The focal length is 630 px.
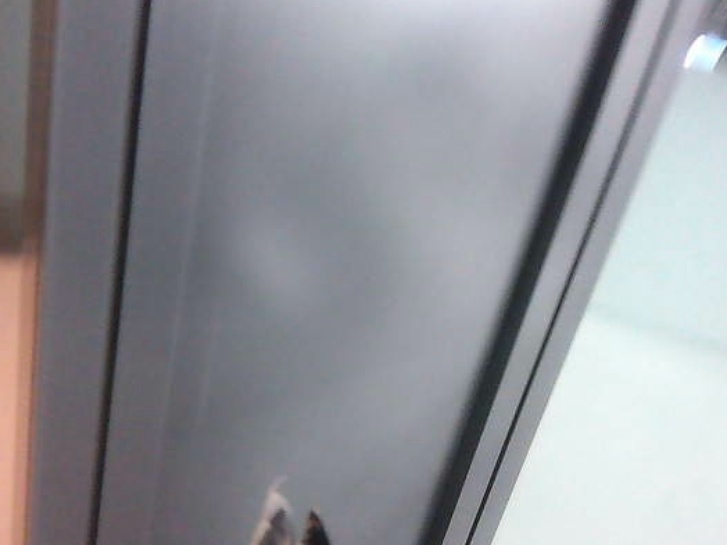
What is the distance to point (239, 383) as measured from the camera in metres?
0.290

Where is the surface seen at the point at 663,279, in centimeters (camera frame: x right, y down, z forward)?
(25.5, 0.6, 54.2)

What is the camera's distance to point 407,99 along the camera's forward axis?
0.270 m

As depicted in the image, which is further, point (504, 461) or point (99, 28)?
point (504, 461)

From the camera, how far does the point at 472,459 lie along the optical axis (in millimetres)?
408

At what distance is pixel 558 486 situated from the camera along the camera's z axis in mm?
596

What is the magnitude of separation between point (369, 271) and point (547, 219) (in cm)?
11.6

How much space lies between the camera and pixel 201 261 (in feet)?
0.821

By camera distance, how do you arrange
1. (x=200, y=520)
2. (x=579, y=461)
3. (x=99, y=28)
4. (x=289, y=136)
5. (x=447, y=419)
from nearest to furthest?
(x=99, y=28) < (x=289, y=136) < (x=200, y=520) < (x=447, y=419) < (x=579, y=461)

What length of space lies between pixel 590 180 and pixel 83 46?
0.261m

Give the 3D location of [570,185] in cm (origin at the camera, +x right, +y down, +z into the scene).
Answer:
(11.2, -4.7, 34.5)

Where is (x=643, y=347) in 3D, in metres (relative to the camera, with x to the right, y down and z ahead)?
(0.248, 0.067, 0.563)

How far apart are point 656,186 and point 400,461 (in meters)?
0.302

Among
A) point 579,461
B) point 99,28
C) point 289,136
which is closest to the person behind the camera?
point 99,28

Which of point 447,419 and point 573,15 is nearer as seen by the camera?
point 573,15

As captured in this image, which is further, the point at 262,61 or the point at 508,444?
the point at 508,444

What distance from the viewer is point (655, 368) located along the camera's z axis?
1.890 ft

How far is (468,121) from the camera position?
0.962ft

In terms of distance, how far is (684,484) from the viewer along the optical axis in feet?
2.117

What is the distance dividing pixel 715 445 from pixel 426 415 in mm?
414

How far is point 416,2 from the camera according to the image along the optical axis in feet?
0.827

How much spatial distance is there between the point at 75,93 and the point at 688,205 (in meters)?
0.477

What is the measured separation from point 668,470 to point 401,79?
0.542 meters
